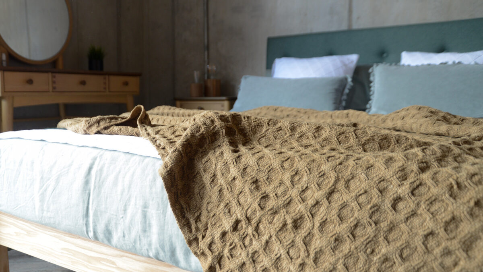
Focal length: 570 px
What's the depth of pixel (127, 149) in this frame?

~2.229 m

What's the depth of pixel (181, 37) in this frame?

~5.034 m

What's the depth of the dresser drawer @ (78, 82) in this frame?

~3.981 m

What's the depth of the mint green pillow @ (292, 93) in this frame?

~3.394 m

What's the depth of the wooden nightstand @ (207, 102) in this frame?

~4.309 m

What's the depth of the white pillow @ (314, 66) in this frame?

~3.668 m

